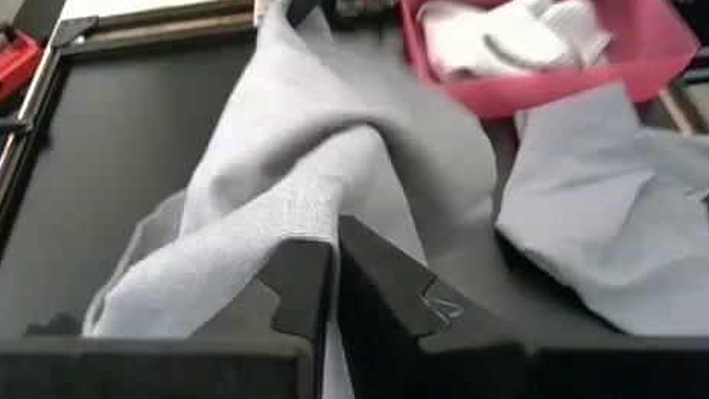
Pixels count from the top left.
Give me the range from the camera to the grey towel located at (x=305, y=224). Roughly is fine. Reply in plain English.
Answer: It's roughly 10 centimeters from the lens.
